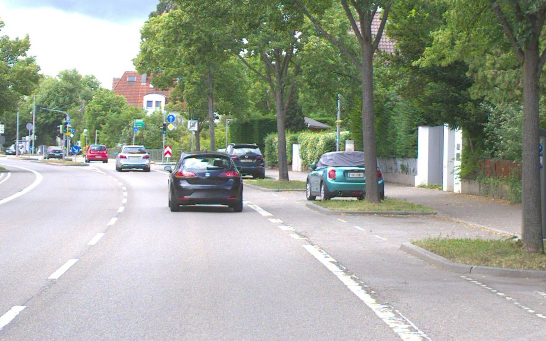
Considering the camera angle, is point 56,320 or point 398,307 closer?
point 56,320

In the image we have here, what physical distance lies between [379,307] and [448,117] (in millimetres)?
28902

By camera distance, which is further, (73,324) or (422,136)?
(422,136)

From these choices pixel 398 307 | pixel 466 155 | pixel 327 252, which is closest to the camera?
pixel 398 307

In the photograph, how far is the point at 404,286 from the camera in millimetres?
16411

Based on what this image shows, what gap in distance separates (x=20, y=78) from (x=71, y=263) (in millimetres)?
61497

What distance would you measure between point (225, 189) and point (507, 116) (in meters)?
10.5

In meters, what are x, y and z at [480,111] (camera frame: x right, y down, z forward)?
(5.84, -1.64, 41.71)

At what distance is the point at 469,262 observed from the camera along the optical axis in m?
18.8

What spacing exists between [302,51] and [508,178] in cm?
1633

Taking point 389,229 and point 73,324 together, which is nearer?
point 73,324

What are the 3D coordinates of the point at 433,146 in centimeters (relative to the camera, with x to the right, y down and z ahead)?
(545, -82, 5038)

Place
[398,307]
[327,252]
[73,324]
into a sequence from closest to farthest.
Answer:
1. [73,324]
2. [398,307]
3. [327,252]

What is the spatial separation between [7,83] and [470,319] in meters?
68.3

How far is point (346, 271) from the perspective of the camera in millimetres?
18537

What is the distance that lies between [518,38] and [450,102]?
23793 mm

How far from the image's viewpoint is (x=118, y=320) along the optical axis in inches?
514

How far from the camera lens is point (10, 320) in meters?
12.9

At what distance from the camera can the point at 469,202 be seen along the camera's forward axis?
38.7 metres

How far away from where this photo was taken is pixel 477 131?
4454 centimetres

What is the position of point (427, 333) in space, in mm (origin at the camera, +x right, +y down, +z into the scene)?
(1287, 1355, 12383)

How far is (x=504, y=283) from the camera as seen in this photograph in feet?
55.8

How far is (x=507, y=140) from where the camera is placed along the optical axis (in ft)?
136
